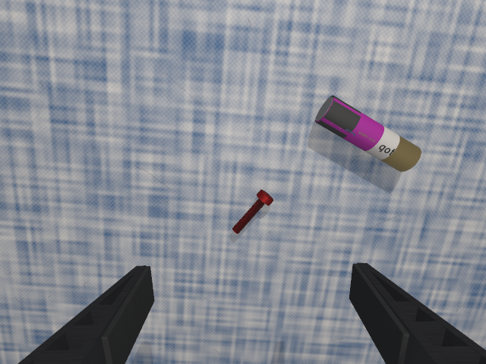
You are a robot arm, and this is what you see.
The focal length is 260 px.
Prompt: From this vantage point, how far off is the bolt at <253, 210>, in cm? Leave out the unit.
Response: 17.5

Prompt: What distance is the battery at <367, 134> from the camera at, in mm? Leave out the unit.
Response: 154

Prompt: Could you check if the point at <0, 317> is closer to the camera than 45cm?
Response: yes

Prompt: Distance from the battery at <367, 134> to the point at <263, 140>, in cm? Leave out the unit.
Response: 6.2

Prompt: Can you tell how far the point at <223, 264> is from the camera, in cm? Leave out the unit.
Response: 19.4

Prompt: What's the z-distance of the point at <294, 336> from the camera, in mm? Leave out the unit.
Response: 211

